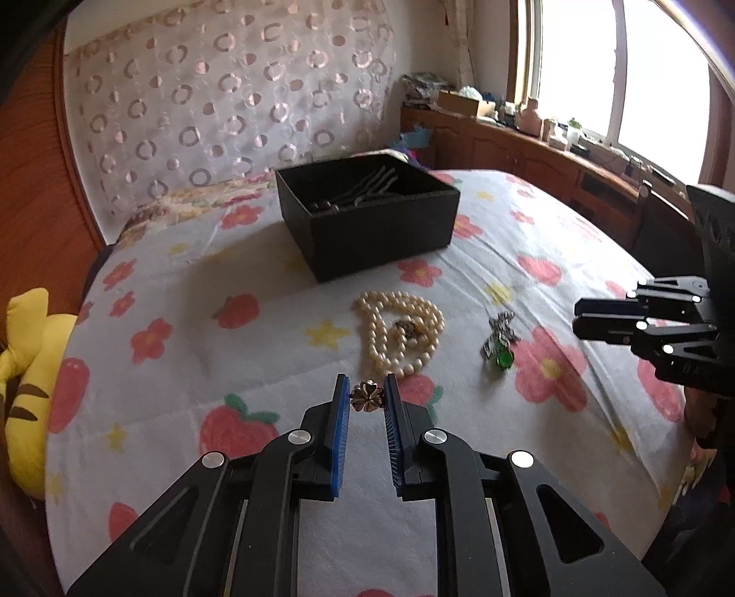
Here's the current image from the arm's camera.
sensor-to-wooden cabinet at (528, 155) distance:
1120 mm.
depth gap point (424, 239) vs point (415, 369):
68 mm.
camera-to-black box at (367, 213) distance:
184 mm.
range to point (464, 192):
346 mm.
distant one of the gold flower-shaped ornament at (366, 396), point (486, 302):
Point (486, 302).
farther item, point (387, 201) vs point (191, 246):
Point (191, 246).
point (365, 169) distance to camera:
284 mm.
